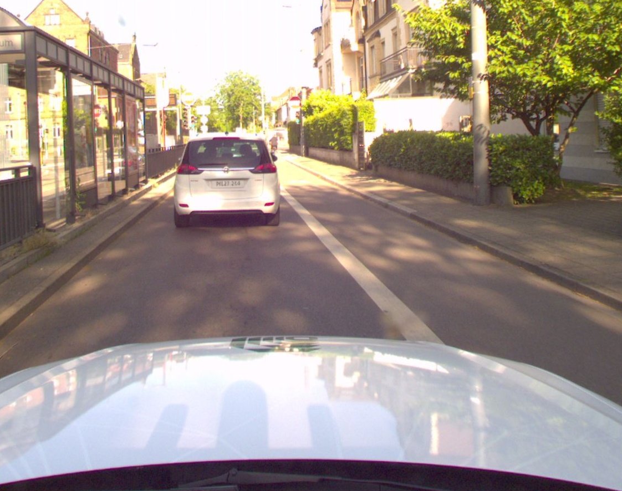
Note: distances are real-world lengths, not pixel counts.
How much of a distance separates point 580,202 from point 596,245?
3.10m

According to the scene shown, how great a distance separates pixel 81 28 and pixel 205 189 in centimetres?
7192

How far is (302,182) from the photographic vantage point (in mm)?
18246

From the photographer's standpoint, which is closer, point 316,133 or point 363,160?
point 363,160

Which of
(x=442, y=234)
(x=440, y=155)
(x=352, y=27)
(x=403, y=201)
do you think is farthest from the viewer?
(x=352, y=27)

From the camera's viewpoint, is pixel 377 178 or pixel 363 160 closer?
pixel 377 178

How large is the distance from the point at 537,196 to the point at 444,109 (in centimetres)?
1135

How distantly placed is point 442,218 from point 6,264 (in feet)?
21.3

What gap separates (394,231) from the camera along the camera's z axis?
8666 mm

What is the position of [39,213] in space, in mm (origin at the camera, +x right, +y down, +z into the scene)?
(-3469, -390, 6645)

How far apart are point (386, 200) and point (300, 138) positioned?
28.5m

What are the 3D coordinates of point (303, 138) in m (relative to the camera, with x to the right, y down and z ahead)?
(-0.53, -7.03, 35.38)

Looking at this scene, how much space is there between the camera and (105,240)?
7419mm

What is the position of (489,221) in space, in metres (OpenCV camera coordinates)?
(2.73, -0.41, 8.66)

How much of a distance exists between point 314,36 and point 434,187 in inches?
1567

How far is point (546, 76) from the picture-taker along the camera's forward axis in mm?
9690

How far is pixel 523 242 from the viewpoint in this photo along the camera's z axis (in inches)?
284

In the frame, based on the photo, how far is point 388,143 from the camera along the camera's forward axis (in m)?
16.1

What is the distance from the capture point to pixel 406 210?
10.6 m

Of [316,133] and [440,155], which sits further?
[316,133]

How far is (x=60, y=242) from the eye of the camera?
272 inches

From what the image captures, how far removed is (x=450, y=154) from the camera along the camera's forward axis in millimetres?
11637

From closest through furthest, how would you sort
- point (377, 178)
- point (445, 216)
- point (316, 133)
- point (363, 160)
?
1. point (445, 216)
2. point (377, 178)
3. point (363, 160)
4. point (316, 133)
